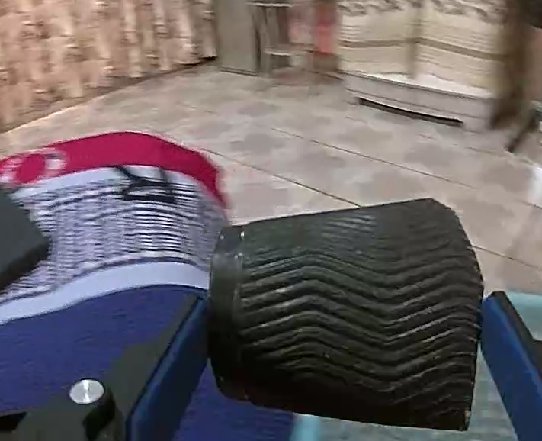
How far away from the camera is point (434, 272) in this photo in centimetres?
11.5

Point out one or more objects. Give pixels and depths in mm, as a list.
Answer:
- black ribbed cup [341, 322]: 112 mm

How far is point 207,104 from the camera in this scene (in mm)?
2338

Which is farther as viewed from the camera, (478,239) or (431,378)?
(478,239)

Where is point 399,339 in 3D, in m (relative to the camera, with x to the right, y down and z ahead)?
(0.031, 0.030, 0.111)

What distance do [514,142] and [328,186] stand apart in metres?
0.797

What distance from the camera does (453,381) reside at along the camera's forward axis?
110 millimetres

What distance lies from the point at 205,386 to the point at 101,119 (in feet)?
7.536

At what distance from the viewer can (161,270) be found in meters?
0.356

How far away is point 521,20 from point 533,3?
14.02 inches

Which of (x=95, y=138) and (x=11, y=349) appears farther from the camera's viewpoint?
(x=95, y=138)

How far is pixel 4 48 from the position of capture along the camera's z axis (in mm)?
2124

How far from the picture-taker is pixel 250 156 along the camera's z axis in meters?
1.759

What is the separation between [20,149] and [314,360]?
2339mm

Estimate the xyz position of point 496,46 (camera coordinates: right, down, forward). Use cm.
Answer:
(87.2, -67.7, 159.4)

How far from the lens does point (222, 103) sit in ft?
7.708

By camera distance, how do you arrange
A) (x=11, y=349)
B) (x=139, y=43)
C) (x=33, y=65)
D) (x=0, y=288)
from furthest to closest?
(x=139, y=43) > (x=33, y=65) > (x=0, y=288) > (x=11, y=349)

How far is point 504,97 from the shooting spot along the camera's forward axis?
1.776 metres
